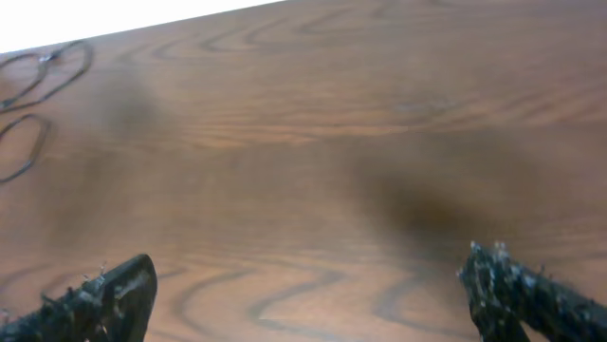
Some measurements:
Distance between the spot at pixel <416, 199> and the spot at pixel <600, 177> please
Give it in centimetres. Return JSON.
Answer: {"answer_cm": 18.6}
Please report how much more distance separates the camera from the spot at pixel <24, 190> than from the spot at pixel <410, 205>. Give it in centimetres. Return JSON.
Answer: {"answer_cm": 16.9}
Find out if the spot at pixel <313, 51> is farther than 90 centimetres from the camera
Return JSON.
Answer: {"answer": false}
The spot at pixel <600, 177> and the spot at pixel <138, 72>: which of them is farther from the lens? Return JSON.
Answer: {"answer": "spot at pixel <138, 72>"}
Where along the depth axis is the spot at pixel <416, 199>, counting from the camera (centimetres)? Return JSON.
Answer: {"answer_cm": 35.6}
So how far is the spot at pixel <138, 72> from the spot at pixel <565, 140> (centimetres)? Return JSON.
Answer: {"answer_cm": 69.8}
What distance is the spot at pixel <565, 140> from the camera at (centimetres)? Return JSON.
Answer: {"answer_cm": 34.8}
